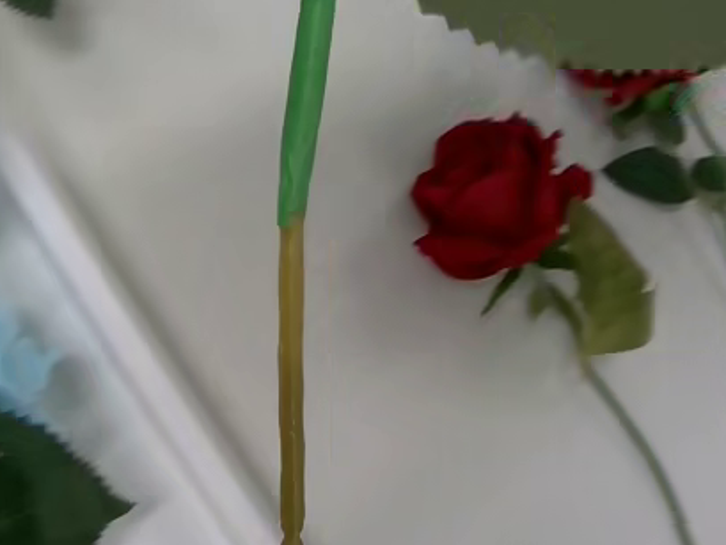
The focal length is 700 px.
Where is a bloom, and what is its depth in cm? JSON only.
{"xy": [487, 197], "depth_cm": 32.3}
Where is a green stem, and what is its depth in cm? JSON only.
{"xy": [558, 300], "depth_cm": 38.8}
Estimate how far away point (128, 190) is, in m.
0.328
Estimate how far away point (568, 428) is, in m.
0.384
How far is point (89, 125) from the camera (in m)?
0.326
